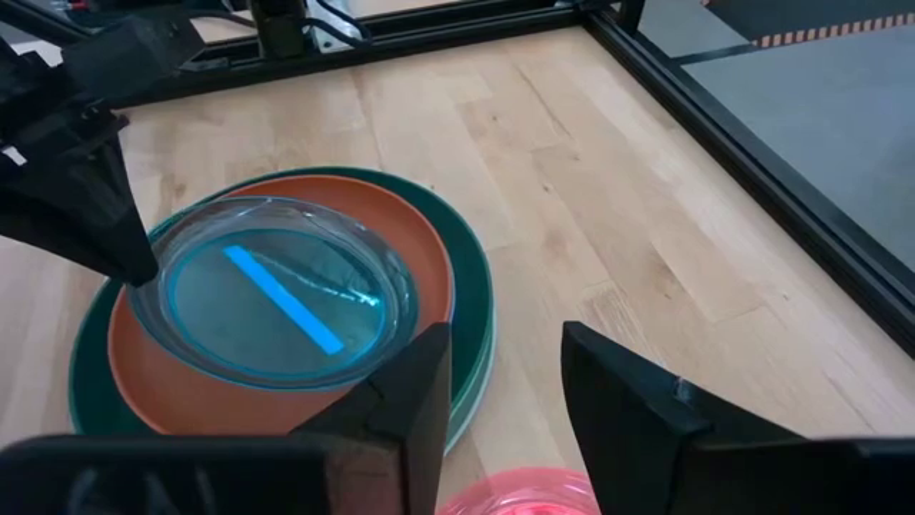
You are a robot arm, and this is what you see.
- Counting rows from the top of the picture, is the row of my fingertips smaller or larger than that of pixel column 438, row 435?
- The row number is smaller for the fingertips.
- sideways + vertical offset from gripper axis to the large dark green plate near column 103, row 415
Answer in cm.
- In the gripper's frame, pointing the fingers straight at the large dark green plate near column 103, row 415 calls for a shift of 20.0 centimetres to the left and 10.6 centimetres down.
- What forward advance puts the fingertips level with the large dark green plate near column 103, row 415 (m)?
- The large dark green plate near column 103, row 415 is 0.103 metres ahead.
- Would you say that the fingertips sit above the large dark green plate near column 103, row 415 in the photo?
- Yes.
